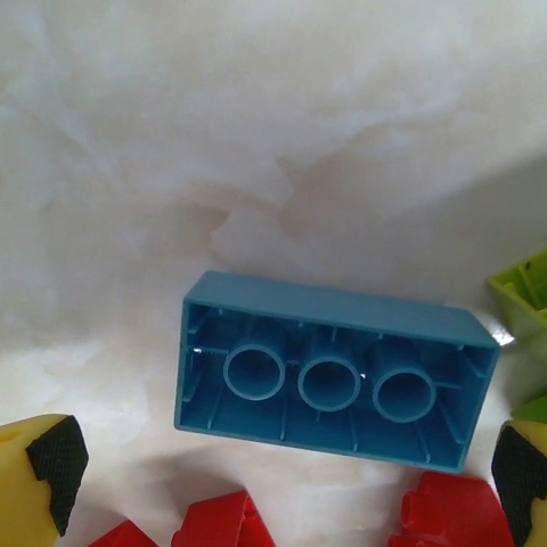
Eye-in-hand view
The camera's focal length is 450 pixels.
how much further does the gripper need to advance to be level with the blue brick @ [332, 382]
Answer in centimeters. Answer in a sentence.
The remaining forward travel before the fingers are even with the blue brick @ [332, 382] is 0.9 centimeters.
